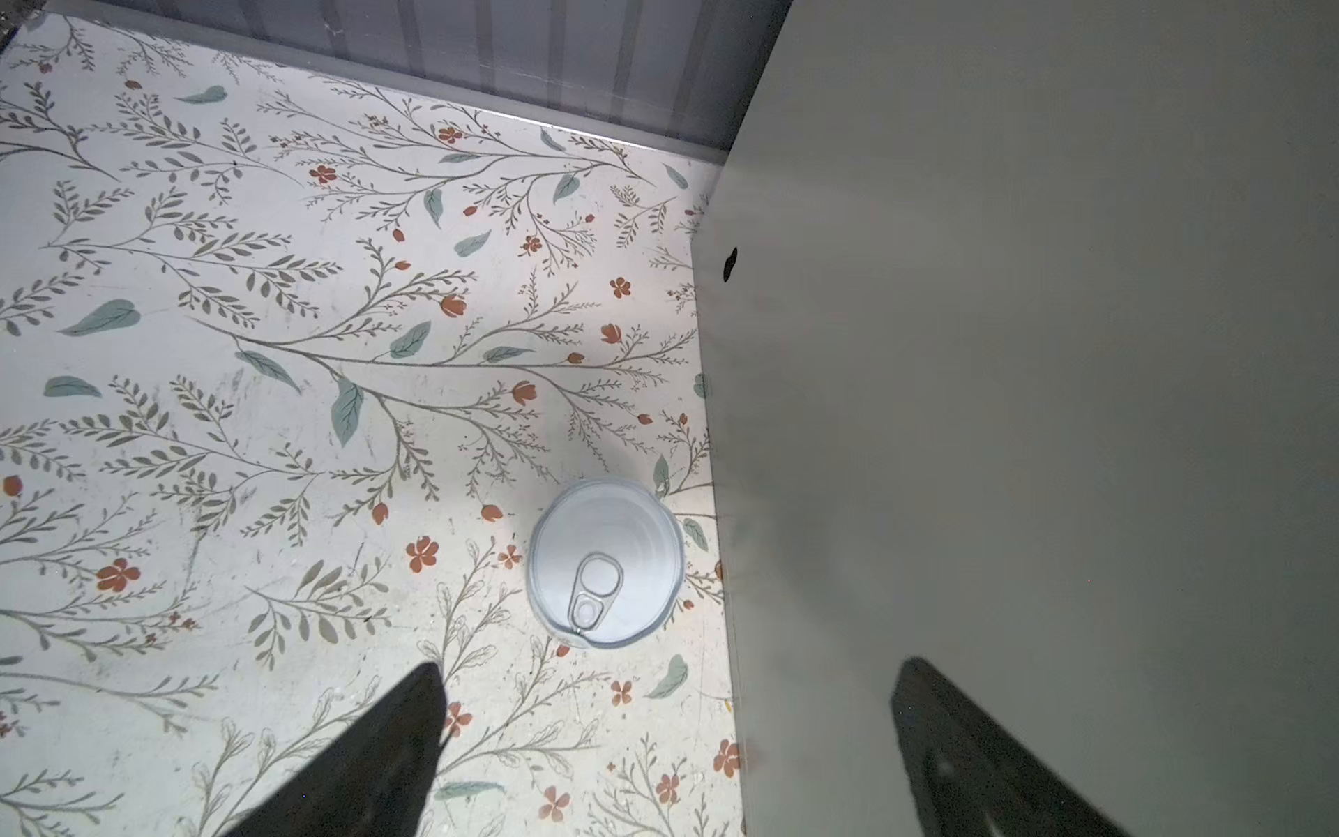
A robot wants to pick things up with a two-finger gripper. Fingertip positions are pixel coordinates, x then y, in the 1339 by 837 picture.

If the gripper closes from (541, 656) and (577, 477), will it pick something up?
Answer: Yes

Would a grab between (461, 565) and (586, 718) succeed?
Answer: No

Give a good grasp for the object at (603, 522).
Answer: [[548, 496], [657, 639]]

